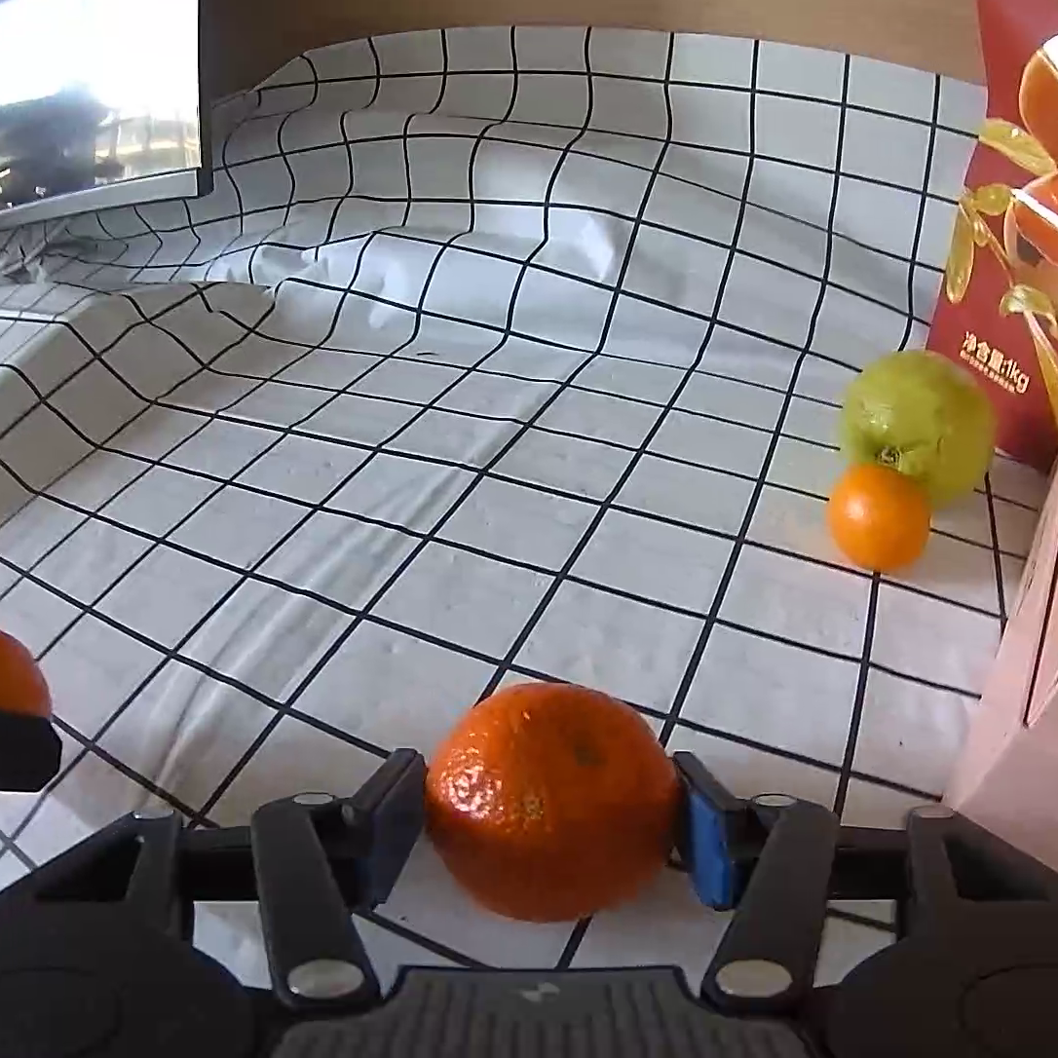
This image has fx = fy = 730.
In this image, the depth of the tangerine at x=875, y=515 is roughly 21 centimetres.
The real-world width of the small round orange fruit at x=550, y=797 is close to 4 centimetres.
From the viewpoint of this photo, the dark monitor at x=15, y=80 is 31 centimetres away.
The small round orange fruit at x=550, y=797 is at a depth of 11 centimetres.
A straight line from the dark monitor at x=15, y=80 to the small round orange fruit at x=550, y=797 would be 57 centimetres long.
